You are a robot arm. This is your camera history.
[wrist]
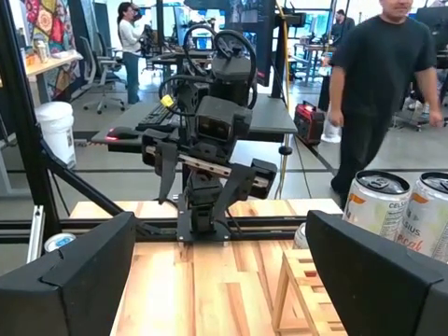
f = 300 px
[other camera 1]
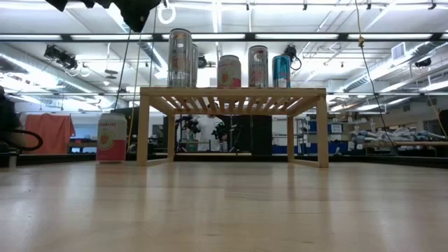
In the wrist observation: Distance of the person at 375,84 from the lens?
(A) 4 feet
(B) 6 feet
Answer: B
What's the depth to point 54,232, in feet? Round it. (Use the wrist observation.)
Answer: 2 feet
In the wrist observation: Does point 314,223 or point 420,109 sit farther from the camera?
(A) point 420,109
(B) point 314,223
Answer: A
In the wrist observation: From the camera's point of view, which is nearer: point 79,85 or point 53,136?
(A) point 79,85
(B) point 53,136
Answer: B
